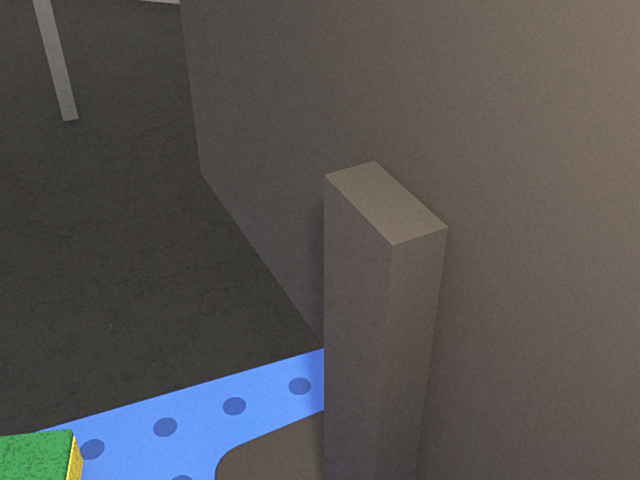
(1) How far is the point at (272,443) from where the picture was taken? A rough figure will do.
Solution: 20 inches.
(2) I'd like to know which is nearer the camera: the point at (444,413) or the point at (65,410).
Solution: The point at (444,413).
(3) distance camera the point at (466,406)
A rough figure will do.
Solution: 12 inches.
